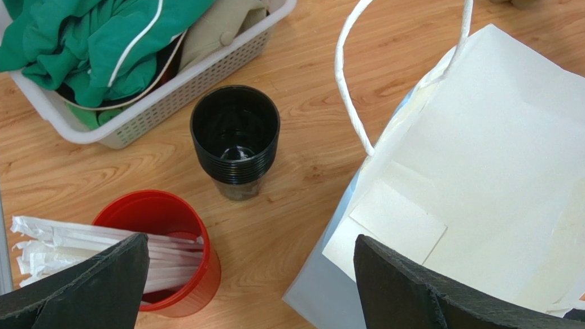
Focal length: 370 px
Q1. Is the bag @ <497, 163> positioned less than 0.1 meters from the arm's fingertips? Return a boolean.
A1. false

Q2. Based on this wrist cam shot, is the black open-topped cup @ <235, 137> left of where the TCP is now? Return a boolean.
A2. true

Q3. What's the camera depth reading for the black open-topped cup @ <235, 137>?
A3. ~0.436 meters

